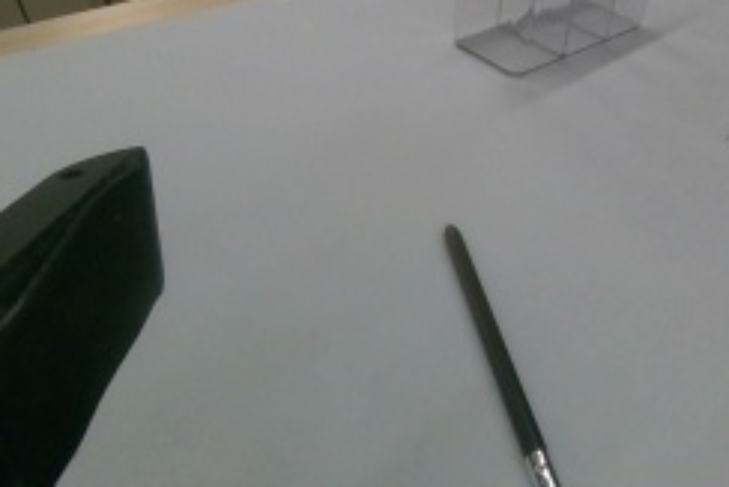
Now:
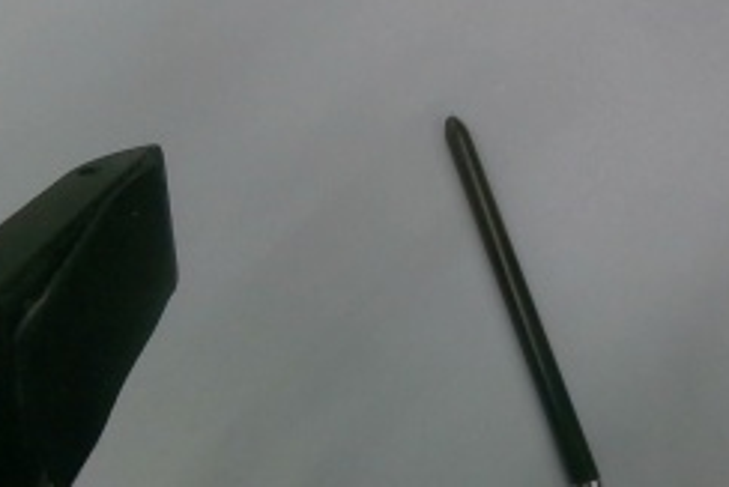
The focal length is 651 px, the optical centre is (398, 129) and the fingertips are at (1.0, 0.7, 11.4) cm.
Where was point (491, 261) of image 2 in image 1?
[471, 314]
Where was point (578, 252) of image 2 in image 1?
[541, 316]
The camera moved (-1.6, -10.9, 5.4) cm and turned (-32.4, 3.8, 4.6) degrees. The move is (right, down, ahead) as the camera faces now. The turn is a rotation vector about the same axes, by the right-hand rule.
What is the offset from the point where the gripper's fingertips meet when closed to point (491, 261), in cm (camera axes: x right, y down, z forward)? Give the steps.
In image 1: (471, 314)
Lens distortion: small
With the camera's turn undone = (471, 314) rotated by (32.4, -3.8, -4.6) degrees = (426, -69)
Shift in y = -69 - 261 = -330 px
Pixels from centre = -69 - 129 = -198 px
Depth = (focal length * move down - pixels from centre * move ahead) / shift = (651 * (-10.9) - (-198) * 5.4) / (-330) = (-7095.9 - (-1069.2)) / (-330) = -6026.7 / (-330) = 18.3 cm
Right of the camera = (x - centre x) * depth / focal length = (491 - 398) * 18.3 / 651 = 2.6 cm
Down from the camera = (y - centre y) * depth / focal length = (261 - 129) * 18.3 / 651 = 3.7 cm
Offset = (right, down, depth) - fingertips = (2.6, 3.7, 18.3) - (1.0, 0.7, 11.4) = (1.6, 3.0, 6.9) cm
Between the fingers? no
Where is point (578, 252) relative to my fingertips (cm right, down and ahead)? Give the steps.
In image 1: (541, 316)
Lens distortion: small
With the camera's turn undone = (541, 316) rotated by (32.4, -3.8, -4.6) degrees = (495, -72)
Shift in y = -72 - 252 = -324 px
Pixels from centre = -72 - 129 = -201 px
Depth = (focal length * move down - pixels from centre * move ahead) / shift = (651 * (-10.9) - (-201) * 5.4) / (-324) = (-7095.9 - (-1085.4)) / (-324) = -6010.5 / (-324) = 18.6 cm
Right of the camera = (x - centre x) * depth / focal length = (578 - 398) * 18.6 / 651 = 5.1 cm
Down from the camera = (y - centre y) * depth / focal length = (252 - 129) * 18.6 / 651 = 3.5 cm
Offset = (right, down, depth) - fingertips = (5.1, 3.5, 18.6) - (1.0, 0.7, 11.4) = (4.1, 2.8, 7.2) cm
Between the fingers? no
